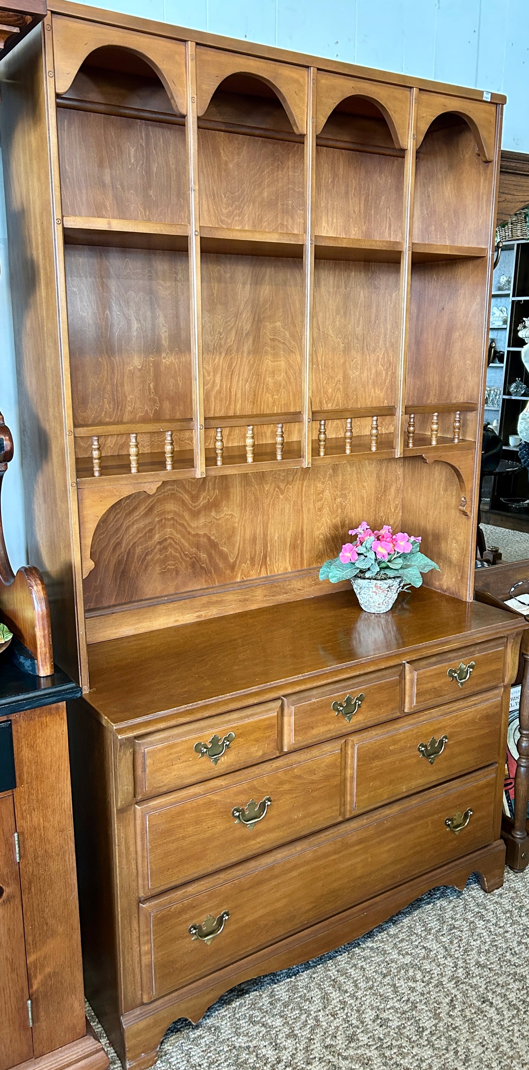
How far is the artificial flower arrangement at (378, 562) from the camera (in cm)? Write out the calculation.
Opposite edges: (420, 536), (362, 608)
True size ≈ 27.0 cm
Size in the image = √((420 - 362)² + (608 - 536)²) = 92 px
Focal length ≈ 810 px
Distance from the camera = focal length × true size / size in the image = 810 × 27.0 / 92 = 237.7 cm
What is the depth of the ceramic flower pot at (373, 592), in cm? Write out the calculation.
Opposite edges: (351, 583), (403, 583)
True size ≈ 15.1 cm
Size in the image = 403 - 351 = 52 px
Distance from the camera = focal length × true size / size in the image = 810 × 15.1 / 52 = 235.2 cm
